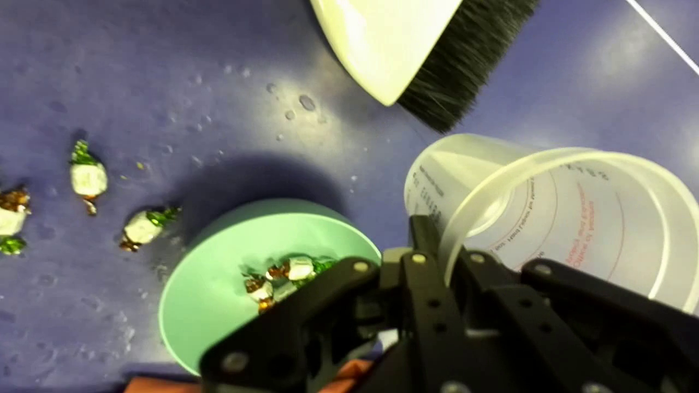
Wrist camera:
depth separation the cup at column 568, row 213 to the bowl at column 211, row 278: 16 cm.
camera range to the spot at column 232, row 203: 32 cm.
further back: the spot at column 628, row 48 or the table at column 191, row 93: The spot at column 628, row 48.
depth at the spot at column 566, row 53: 34 cm.
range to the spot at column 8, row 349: 34 cm.
